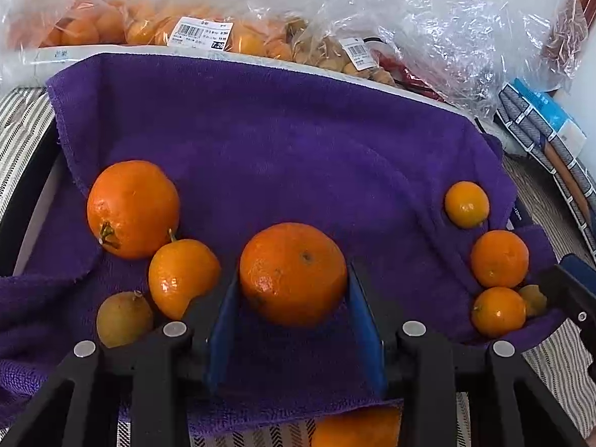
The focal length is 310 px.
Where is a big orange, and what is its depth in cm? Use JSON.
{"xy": [292, 273], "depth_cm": 10.1}
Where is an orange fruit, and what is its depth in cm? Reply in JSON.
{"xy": [352, 441], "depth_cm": 8.2}
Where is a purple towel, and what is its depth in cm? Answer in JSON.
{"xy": [299, 154], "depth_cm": 20.5}
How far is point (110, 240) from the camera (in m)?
0.108
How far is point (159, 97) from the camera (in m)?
0.188
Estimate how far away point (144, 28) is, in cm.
24.3
